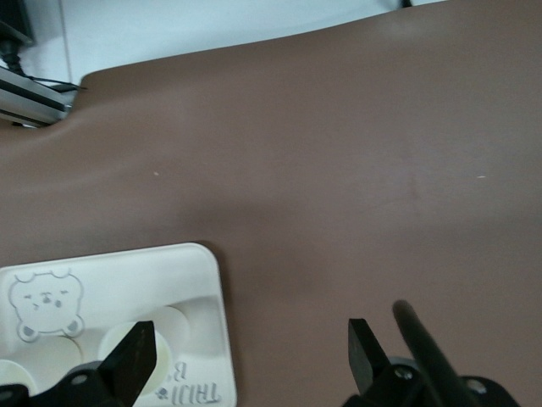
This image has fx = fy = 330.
Any idea how far the tray located at (204, 281) is from point (181, 117)? Round it.
0.20m.
From the viewpoint of this shot, is point (436, 201) under 0.6m away? Return a boolean.
True
